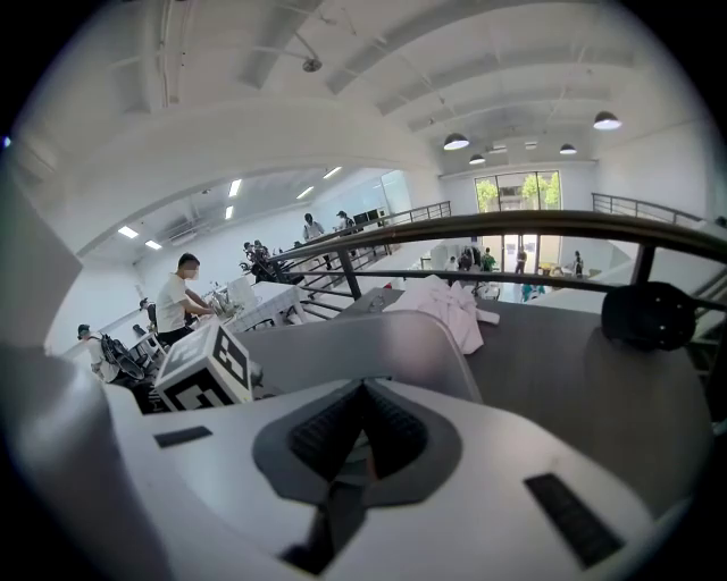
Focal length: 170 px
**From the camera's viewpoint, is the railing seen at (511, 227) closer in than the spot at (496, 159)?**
yep

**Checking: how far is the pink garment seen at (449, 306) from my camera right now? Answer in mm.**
Close to 434 millimetres.

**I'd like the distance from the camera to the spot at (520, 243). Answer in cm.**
It's roughly 533.2 centimetres from the lens.

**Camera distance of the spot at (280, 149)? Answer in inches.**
73.1 inches or so.

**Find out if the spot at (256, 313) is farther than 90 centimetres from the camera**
yep

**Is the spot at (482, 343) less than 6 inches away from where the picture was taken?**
nope

